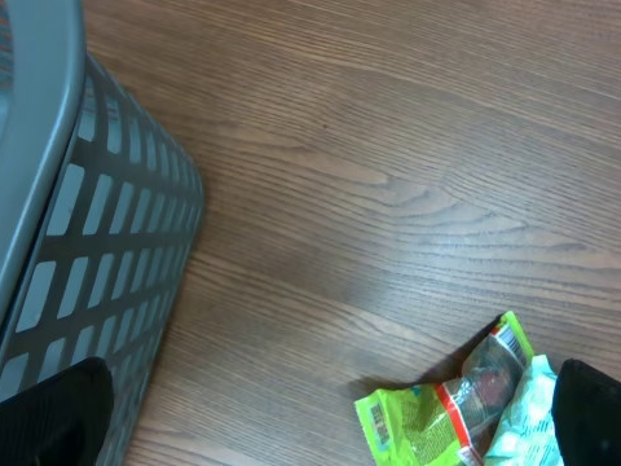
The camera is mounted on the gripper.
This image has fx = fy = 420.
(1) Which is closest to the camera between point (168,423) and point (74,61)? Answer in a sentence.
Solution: Point (74,61) sits closer.
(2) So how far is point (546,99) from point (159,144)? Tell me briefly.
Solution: Around 33.6 cm, point to point.
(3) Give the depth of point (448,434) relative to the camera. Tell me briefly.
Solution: 33.1 cm, roughly.
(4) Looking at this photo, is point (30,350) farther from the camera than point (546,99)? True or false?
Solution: false
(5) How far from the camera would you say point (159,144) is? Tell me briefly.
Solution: 24.2 cm.
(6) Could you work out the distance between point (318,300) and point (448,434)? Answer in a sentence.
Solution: It comes to 15.3 cm.
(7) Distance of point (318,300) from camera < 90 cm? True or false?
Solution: true
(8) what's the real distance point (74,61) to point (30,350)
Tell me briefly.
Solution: Best guess: 10.7 cm.
